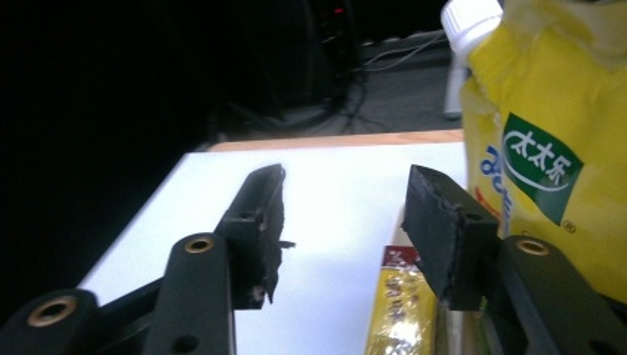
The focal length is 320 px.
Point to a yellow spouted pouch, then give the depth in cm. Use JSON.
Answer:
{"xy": [546, 148], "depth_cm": 8.6}

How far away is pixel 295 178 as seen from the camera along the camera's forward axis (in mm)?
384

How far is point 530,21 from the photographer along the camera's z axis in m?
0.089

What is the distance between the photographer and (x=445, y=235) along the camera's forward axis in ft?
0.253

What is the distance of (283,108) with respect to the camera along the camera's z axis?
160.7 cm

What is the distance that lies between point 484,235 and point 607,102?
0.038m

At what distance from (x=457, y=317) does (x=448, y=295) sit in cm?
10.7

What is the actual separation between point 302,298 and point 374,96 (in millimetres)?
1492

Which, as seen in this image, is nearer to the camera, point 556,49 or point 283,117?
point 556,49

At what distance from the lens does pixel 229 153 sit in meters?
0.469

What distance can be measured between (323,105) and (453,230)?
5.521 feet

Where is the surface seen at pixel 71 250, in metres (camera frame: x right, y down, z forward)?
(-0.706, 0.216, 0.932)

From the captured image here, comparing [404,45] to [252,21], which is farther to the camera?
[404,45]

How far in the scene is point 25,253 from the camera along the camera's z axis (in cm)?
83.5

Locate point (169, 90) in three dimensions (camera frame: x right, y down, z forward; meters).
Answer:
(-0.575, -0.344, 1.280)

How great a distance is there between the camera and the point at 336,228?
0.313 metres

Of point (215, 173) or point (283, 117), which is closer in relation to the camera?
point (215, 173)

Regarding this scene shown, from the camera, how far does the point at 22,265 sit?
2.723 feet
